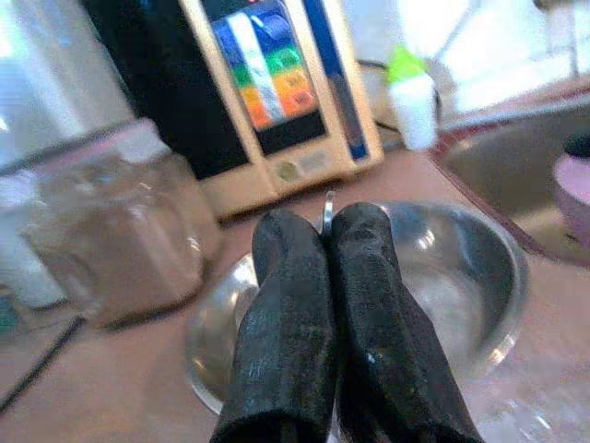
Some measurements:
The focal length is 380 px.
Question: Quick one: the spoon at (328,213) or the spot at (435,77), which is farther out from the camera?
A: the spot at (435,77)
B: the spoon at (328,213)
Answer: A

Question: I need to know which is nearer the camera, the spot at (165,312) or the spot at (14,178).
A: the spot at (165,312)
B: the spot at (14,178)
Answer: B

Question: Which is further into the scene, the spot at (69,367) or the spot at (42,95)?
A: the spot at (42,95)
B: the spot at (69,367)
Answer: B

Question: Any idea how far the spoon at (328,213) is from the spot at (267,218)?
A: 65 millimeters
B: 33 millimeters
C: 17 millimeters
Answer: C

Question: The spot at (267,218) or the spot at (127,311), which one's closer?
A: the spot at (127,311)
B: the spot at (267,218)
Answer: B

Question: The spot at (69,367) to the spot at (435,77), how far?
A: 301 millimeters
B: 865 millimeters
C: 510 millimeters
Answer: C

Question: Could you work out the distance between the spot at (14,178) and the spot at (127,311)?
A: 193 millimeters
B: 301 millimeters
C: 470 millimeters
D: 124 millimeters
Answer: D

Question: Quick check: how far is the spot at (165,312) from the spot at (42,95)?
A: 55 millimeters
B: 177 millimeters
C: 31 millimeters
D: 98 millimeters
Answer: B

